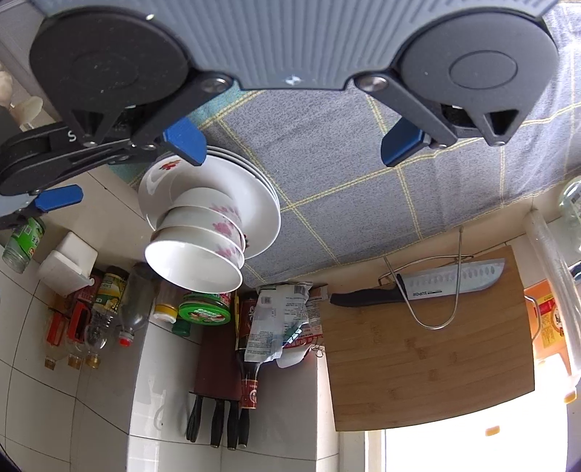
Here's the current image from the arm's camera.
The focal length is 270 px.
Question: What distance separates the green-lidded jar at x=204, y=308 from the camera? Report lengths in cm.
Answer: From where the picture was taken, the green-lidded jar at x=204, y=308 is about 44.7 cm away.

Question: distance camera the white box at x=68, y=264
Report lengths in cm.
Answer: Measured from the camera, the white box at x=68, y=264 is 38.1 cm away.

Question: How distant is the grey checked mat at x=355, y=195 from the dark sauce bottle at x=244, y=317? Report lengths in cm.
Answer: A string stretched from the dark sauce bottle at x=244, y=317 to the grey checked mat at x=355, y=195 would measure 32.6 cm.

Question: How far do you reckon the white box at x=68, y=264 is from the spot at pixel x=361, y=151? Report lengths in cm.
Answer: The actual distance between the white box at x=68, y=264 and the spot at pixel x=361, y=151 is close to 54.1 cm.

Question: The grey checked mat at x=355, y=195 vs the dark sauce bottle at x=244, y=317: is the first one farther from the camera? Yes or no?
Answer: no

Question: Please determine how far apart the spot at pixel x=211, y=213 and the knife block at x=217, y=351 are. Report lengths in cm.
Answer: Measured in 3D, the distance from the spot at pixel x=211, y=213 to the knife block at x=217, y=351 is 37.4 cm.

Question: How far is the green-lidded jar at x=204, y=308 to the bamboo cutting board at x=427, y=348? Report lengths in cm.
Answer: From the green-lidded jar at x=204, y=308 to the bamboo cutting board at x=427, y=348 it is 38.0 cm.

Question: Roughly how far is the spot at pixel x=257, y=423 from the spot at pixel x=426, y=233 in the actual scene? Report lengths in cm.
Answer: Measured in 3D, the distance from the spot at pixel x=257, y=423 to the spot at pixel x=426, y=233 is 51.1 cm.

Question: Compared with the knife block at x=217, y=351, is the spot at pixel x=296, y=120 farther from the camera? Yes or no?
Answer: no

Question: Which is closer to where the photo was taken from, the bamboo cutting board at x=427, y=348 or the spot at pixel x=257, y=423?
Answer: Looking at the bamboo cutting board at x=427, y=348 and the spot at pixel x=257, y=423, the camera sits closer to the bamboo cutting board at x=427, y=348.

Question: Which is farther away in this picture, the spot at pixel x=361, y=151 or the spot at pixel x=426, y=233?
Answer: Ranking the spot at pixel x=361, y=151 and the spot at pixel x=426, y=233 by depth, the farther comes out as the spot at pixel x=426, y=233.

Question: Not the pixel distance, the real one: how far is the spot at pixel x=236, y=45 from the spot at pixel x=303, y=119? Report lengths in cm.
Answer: A string stretched from the spot at pixel x=236, y=45 to the spot at pixel x=303, y=119 would measure 23.3 cm.

